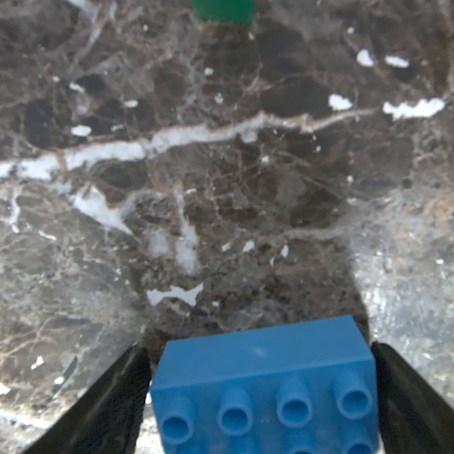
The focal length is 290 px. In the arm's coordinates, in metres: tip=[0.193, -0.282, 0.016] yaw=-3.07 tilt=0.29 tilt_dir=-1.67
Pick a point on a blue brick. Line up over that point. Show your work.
Blue brick: at (264, 388)
Going straight down, the gripper lands at: (254, 356)
Gap right in the image ≈ 0.002 m
Gap up in the image ≈ 0.004 m
Image right, in the arm's axes = (cos(yaw), sin(yaw)) = (cos(-3.07), sin(-3.07)) = (-0.997, -0.072)
Image up, in the arm's axes = (-sin(yaw), cos(yaw)) = (0.072, -0.997)
Move = gap right * image right + gap up * image up = 0.002 * (-0.997, -0.072) + 0.004 * (0.072, -0.997) = (-0.002, -0.004) m
Goal = tip + move = (0.193, -0.282) + (-0.002, -0.004) = (0.191, -0.286) m
Distance to move = sqrt((-0.002)^2 + (-0.004)^2) = 0.004 m
Lined up to begin with (within 0.02 m)? 0.004 < 0.02, so yes
